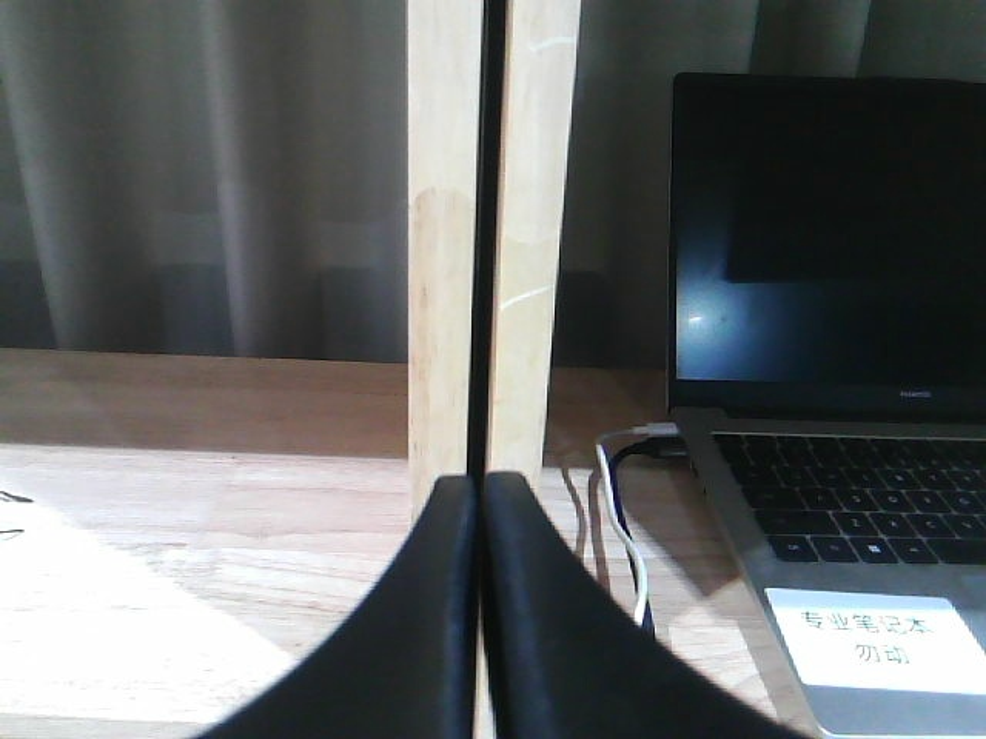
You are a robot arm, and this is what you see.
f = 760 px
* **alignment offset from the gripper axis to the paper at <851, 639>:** right by 15 centimeters / down by 16 centimeters
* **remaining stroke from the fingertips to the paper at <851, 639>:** 14 centimeters
